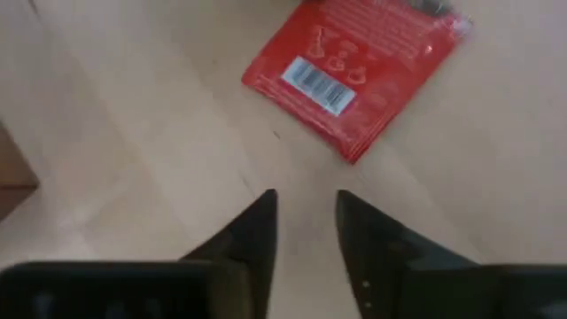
**Where is the red sachet located with respect to the camera? Answer as x, y, z in cm, with axes x right, y up, z backward.**
(2.5, 3.9, -11.9)

**How is the barcode positioned relative to the camera? Give its x, y, z in cm, where the axes are x right, y up, z backward.**
(1.2, 3.3, -12.1)

